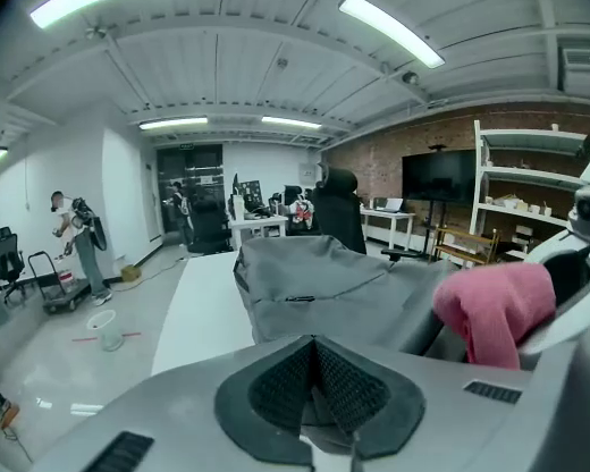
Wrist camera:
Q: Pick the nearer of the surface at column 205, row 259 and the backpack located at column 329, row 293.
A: The backpack located at column 329, row 293.
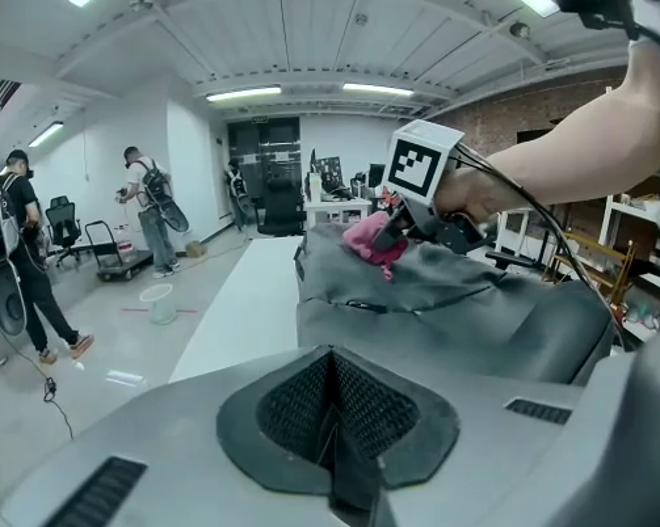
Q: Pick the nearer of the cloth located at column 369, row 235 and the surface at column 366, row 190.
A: The cloth located at column 369, row 235.
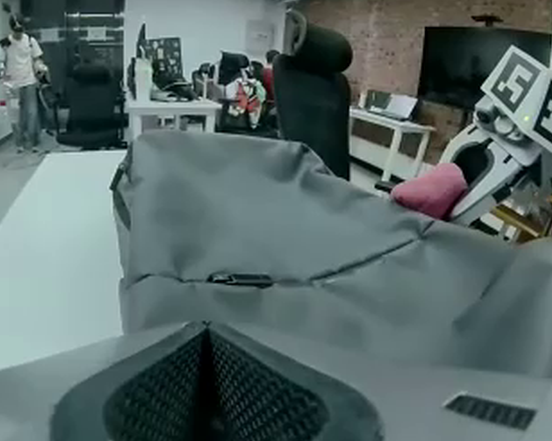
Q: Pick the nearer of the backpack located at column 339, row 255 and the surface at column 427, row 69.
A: The backpack located at column 339, row 255.
